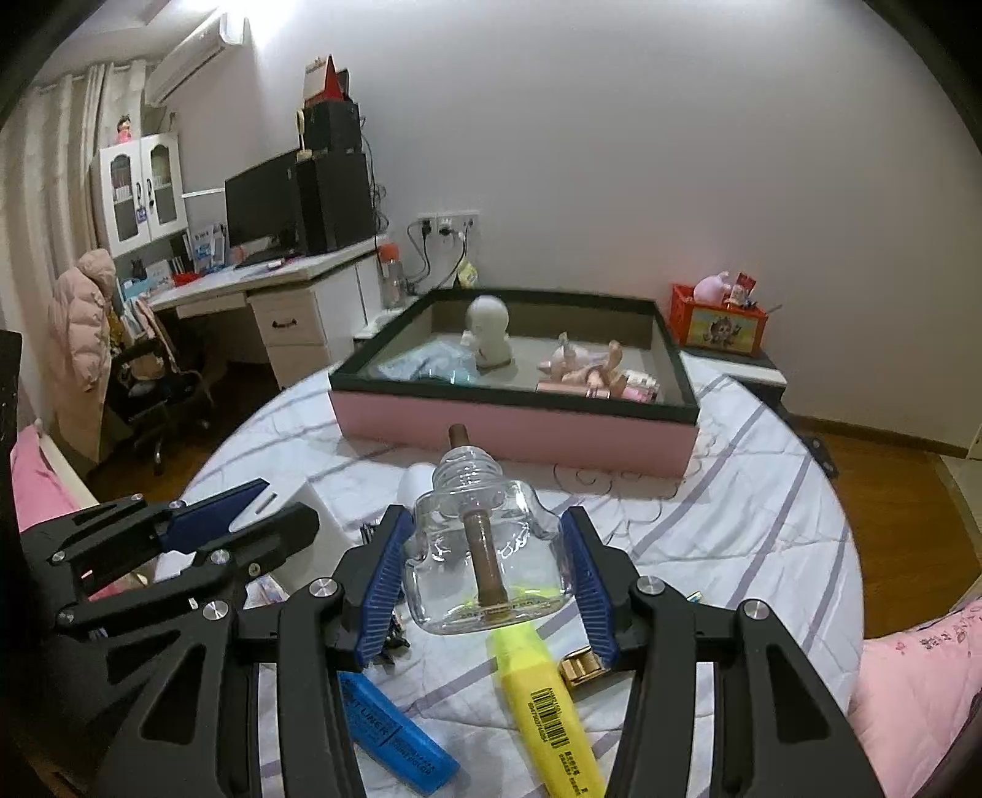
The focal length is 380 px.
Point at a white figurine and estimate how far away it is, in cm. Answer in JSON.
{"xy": [487, 331], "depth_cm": 36.4}
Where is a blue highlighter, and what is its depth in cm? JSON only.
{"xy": [393, 730], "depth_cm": 11.7}
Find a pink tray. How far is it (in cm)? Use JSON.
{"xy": [516, 432], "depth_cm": 26.4}
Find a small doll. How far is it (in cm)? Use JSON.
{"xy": [585, 374], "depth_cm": 29.8}
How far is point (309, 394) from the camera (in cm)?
37.0
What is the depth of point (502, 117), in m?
1.012
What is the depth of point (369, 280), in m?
1.282
